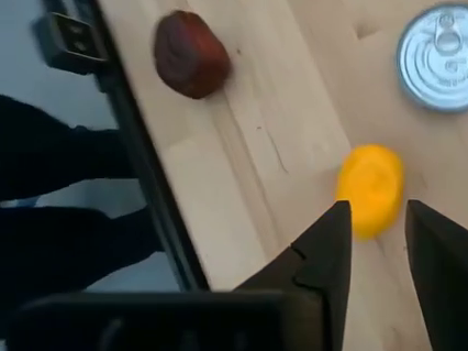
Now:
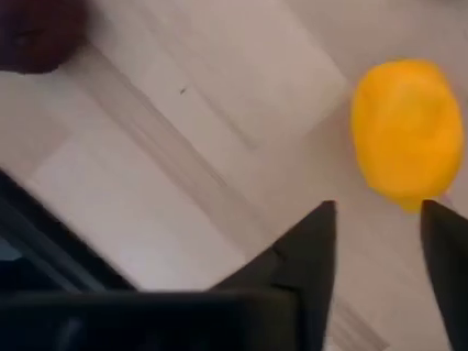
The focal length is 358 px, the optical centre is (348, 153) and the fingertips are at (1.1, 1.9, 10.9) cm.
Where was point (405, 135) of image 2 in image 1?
[364, 186]
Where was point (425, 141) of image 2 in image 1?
[372, 193]
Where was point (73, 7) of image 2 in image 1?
[222, 70]
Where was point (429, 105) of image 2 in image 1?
[379, 173]
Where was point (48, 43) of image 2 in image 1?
[202, 84]
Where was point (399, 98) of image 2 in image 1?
[363, 164]
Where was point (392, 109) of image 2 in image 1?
[358, 169]
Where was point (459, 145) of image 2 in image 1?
[393, 201]
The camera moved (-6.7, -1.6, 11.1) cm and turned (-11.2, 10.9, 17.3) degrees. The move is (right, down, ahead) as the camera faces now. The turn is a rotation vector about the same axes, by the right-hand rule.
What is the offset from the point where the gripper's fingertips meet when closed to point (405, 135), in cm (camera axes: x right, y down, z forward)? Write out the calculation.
Same point in image 1: (364, 186)
Lens distortion: small
Corrected for the turn = (364, 186) rotated by (11.2, -10.9, -17.3) degrees = (295, 121)
Shift in x = 295 - 405 = -110 px
Pixels from centre = 295 - 348 = -53 px
Depth = (focal length × move right - pixels from centre × move ahead) / shift = (358 × (-6.7) - (-53) × 11.1) / (-110) = (-2398.6 - (-588.3)) / (-110) = -1810.3 / (-110) = 16.5 cm
Right of the camera = (x - centre x) × depth / focal length = (405 - 348) × 16.5 / 358 = 2.6 cm
Down from the camera = (y - centre y) × depth / focal length = (135 - 153) × 16.5 / 358 = -0.8 cm
Offset = (right, down, depth) - fingertips = (2.6, -0.8, 16.5) - (1.1, 1.9, 10.9) = (1.5, -2.7, 5.6) cm
Would the fingertips close on that exact spot? no
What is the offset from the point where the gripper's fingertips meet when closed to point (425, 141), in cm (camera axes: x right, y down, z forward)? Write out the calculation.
Same point in image 1: (372, 193)
Lens distortion: small
Corrected for the turn = (372, 193) rotated by (11.2, -10.9, -17.3) degrees = (305, 125)
Shift in x = 305 - 425 = -120 px
Pixels from centre = 305 - 348 = -43 px
Depth = (focal length × move right - pixels from centre × move ahead) / shift = (358 × (-6.7) - (-43) × 11.1) / (-120) = (-2398.6 - (-477.3)) / (-120) = -1921.3 / (-120) = 16.0 cm
Right of the camera = (x - centre x) × depth / focal length = (425 - 348) × 16.0 / 358 = 3.4 cm
Down from the camera = (y - centre y) × depth / focal length = (141 - 153) × 16.0 / 358 = -0.5 cm
Offset = (right, down, depth) - fingertips = (3.4, -0.5, 16.0) - (1.1, 1.9, 10.9) = (2.3, -2.4, 5.1) cm
Would the fingertips close on that exact spot? no
